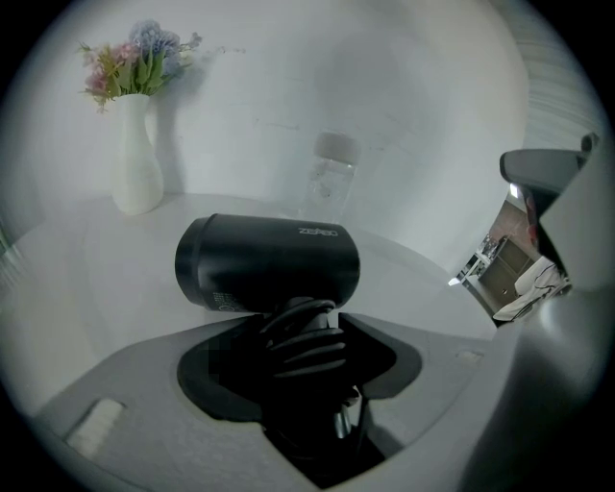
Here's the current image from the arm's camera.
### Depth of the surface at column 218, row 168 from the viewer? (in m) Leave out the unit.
0.260

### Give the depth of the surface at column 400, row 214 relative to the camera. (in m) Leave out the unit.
0.444

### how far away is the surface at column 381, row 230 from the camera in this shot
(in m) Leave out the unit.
0.464

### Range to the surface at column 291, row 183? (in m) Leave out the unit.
0.317

